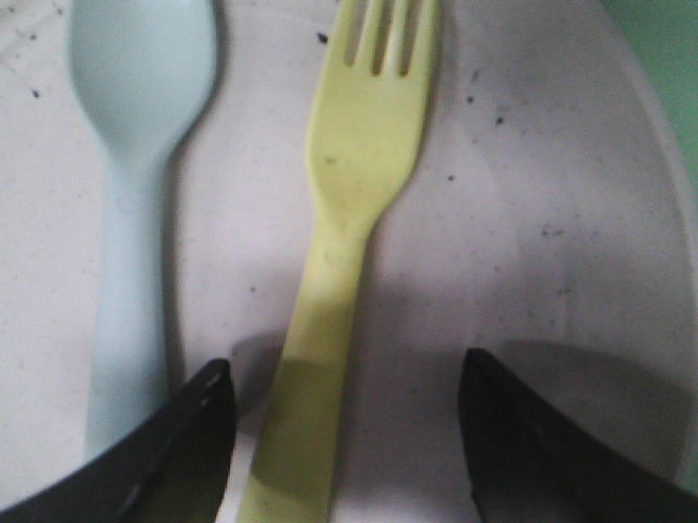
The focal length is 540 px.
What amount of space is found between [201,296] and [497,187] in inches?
2.84

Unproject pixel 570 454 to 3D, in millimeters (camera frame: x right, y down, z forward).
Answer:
(31, 28, 75)

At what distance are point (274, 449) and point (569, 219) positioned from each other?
0.263 feet

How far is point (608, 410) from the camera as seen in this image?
110 millimetres

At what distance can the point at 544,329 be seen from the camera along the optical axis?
0.119 metres

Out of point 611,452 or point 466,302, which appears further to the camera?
point 466,302

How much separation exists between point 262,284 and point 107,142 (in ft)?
0.152

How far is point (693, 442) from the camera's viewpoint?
0.098 m

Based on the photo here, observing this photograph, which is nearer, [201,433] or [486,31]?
[201,433]

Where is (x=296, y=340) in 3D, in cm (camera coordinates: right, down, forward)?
(-1.1, 2.0, 11.7)

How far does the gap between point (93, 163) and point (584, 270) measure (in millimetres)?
112

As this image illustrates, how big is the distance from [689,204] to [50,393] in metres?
0.142

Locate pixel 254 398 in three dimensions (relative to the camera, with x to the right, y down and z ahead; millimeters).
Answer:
(-21, 35, 125)

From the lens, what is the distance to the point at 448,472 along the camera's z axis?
12.5 cm

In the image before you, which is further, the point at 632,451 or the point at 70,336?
the point at 70,336

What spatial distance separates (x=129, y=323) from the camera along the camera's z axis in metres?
0.119

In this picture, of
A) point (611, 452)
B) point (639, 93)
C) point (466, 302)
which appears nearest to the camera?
point (611, 452)

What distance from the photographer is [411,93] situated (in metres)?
0.115

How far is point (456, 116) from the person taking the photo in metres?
0.120

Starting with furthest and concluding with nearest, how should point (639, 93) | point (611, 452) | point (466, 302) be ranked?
point (466, 302) > point (639, 93) > point (611, 452)

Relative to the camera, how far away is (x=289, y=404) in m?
0.116

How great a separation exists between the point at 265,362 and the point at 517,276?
61 mm

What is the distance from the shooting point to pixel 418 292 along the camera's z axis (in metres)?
0.124
